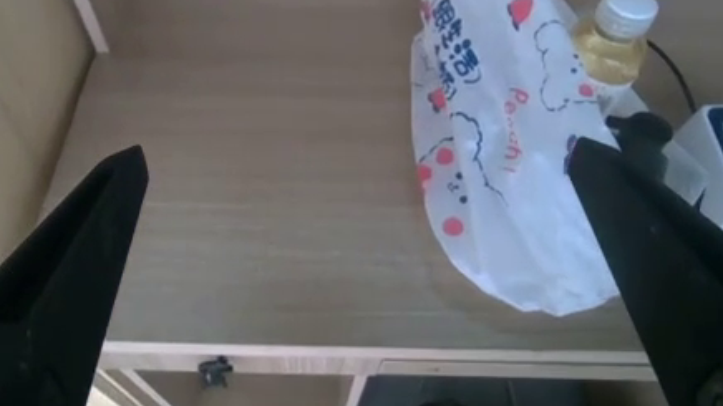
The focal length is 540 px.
ok so point <48, 115> and point <4, 4>, which one is further away from the camera in this shot
=> point <48, 115>
Where along the depth axis is point <213, 4>, counting from the camera, in cm?
=> approximately 62.9 cm
I want to know how far point <4, 4> is from point <48, 115>. Give it in cm.
=> approximately 11.5 cm
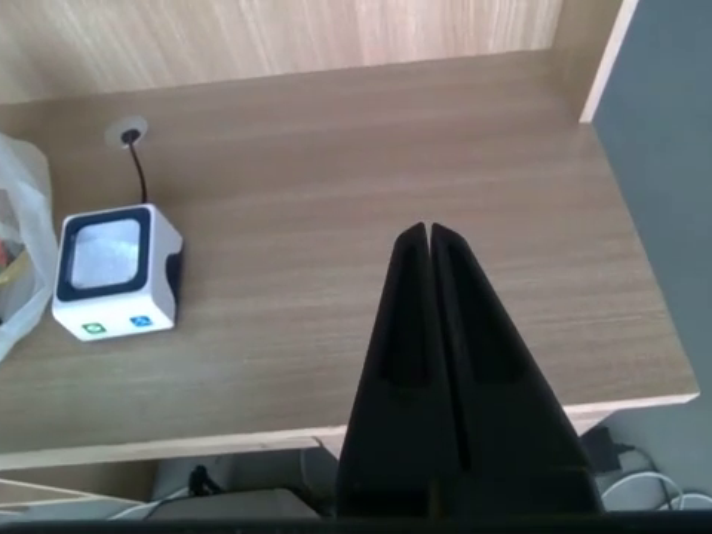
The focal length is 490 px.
ok so point <155, 497> and point <128, 270>, which one is further away from the camera in this shot
=> point <155, 497>
Where along the depth axis is point <597, 321>, counting from the camera, in cm?
=> approximately 41.8 cm
I want to know how far point <392, 57> is from point <22, 295>. Give it in cm.
=> approximately 49.6 cm
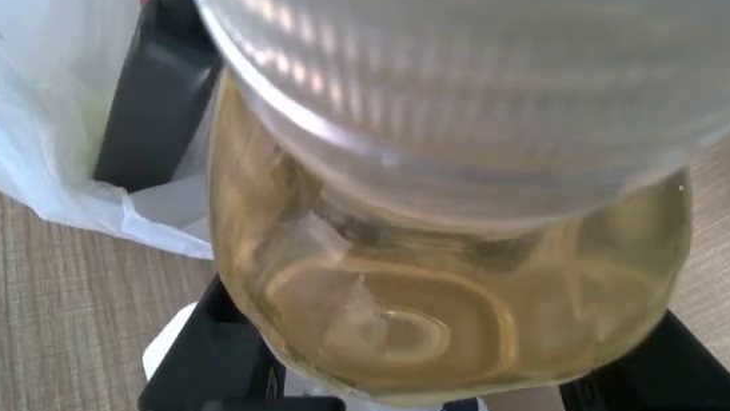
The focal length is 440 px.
ok so point <694, 298> and point <96, 172>, which one is further away from the camera in this shot
=> point <694, 298>
Where along the depth axis is point <143, 92>, counting from the camera, in cm?
=> approximately 16.1 cm
I want to know how far point <136, 132> is from point <191, 51>. Give it in cm.
=> approximately 4.4 cm
